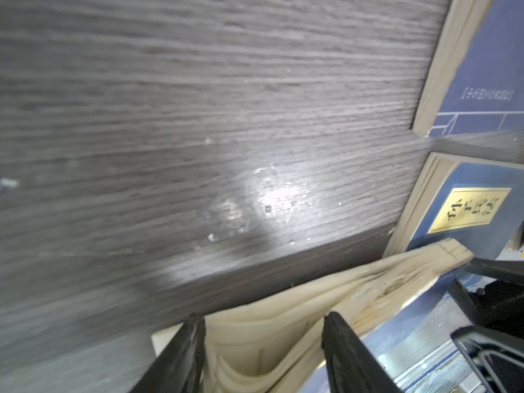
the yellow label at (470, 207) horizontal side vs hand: Right.
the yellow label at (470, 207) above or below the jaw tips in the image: Above.
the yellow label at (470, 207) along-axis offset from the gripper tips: 7.1cm.
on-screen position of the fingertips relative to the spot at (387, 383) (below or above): Above.
